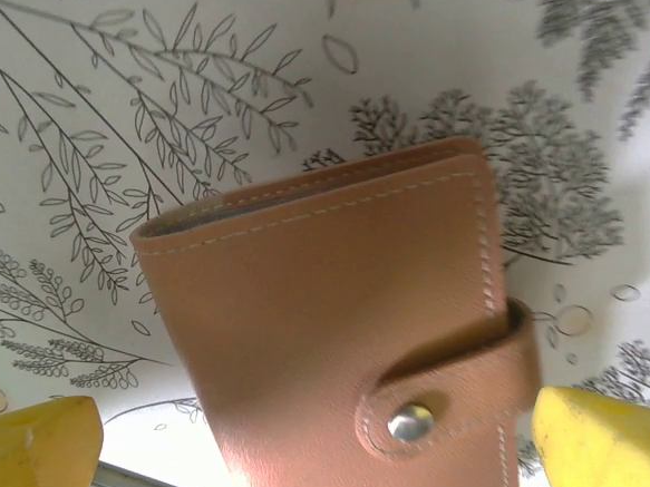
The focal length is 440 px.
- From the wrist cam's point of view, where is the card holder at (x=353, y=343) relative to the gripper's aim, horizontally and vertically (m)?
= 0.008 to the right / 0.016 up
